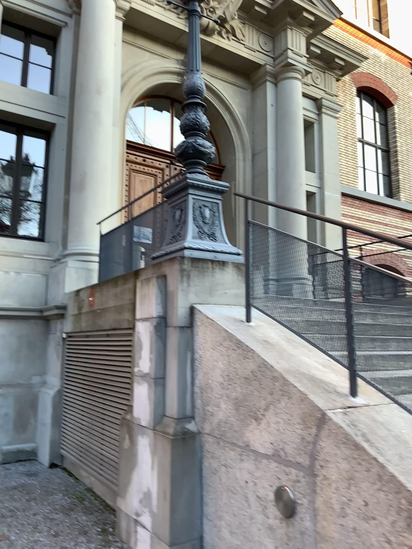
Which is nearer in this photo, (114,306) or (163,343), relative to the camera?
(163,343)

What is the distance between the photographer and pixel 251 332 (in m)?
3.17

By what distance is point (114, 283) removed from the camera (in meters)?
4.43

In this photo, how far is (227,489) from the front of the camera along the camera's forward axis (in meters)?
3.04

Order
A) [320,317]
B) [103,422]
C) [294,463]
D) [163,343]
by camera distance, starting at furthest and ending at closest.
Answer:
[103,422] → [163,343] → [320,317] → [294,463]

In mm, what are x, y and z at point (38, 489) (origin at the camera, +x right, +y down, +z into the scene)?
(-1713, 2268, 4684)

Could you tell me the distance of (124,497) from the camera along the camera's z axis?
12.3 ft

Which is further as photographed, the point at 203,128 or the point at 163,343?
the point at 203,128

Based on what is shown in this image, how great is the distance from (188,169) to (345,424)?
262cm

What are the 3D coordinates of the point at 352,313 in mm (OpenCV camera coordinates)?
(834, 253, 2586)

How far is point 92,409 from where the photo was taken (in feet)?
15.9

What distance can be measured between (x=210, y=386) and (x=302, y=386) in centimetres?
88

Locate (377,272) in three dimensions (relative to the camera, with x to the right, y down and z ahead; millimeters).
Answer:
(925, 20, 2441)

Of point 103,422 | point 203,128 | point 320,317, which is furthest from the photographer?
point 103,422

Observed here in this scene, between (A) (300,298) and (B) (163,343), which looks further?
(B) (163,343)

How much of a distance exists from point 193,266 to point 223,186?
88 centimetres

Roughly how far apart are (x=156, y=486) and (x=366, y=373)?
1802 mm

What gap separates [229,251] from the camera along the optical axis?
3807mm

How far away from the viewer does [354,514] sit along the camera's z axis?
2076mm

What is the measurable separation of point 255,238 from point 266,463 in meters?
1.57

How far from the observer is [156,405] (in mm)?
3488

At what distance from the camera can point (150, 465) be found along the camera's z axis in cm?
336

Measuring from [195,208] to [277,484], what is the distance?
231 cm
